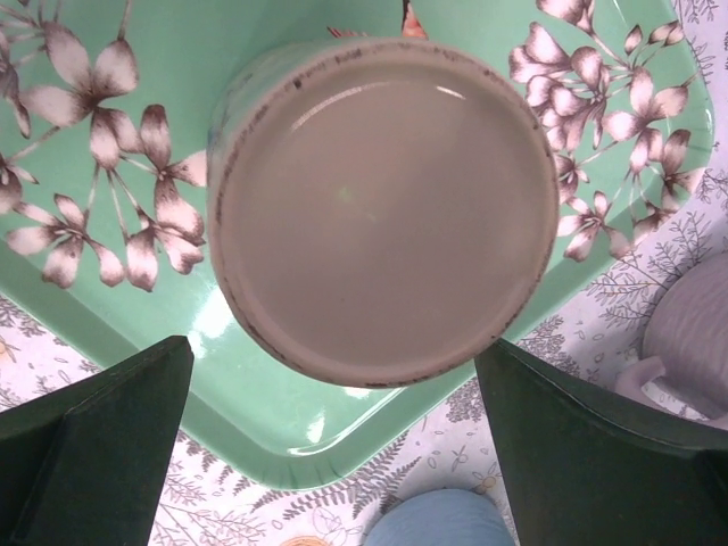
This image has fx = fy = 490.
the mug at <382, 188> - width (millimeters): 73
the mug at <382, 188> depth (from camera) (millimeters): 96
